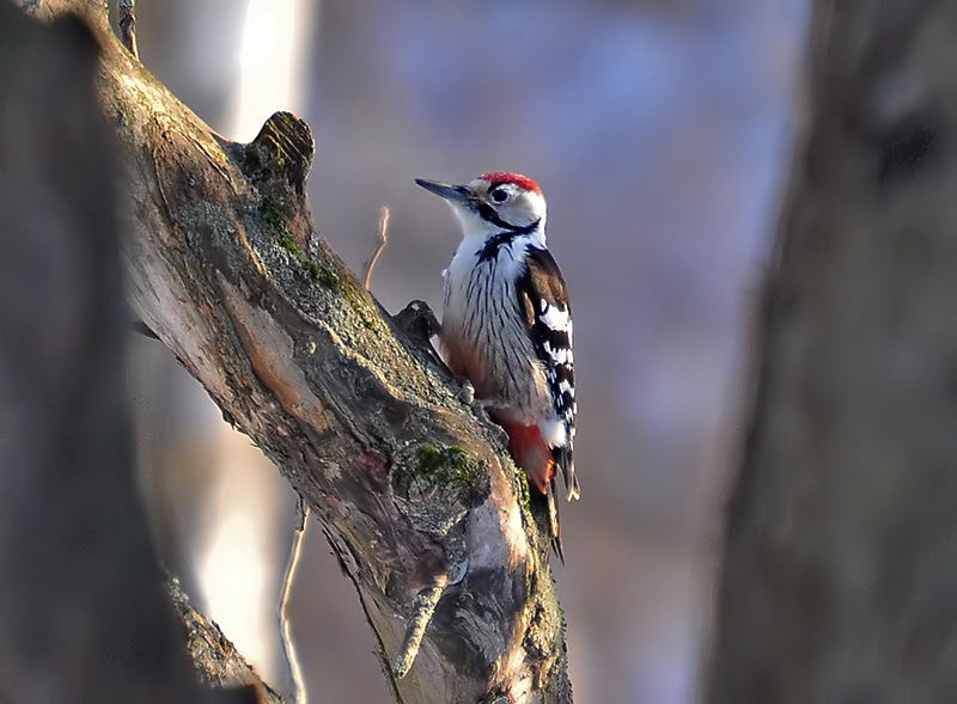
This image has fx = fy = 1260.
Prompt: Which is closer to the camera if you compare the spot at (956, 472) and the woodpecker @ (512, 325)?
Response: the spot at (956, 472)

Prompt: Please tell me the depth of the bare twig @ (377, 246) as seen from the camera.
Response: approx. 660 millimeters

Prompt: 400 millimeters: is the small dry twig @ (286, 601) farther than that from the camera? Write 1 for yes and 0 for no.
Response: 1

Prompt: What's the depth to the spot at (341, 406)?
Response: approx. 555 millimeters

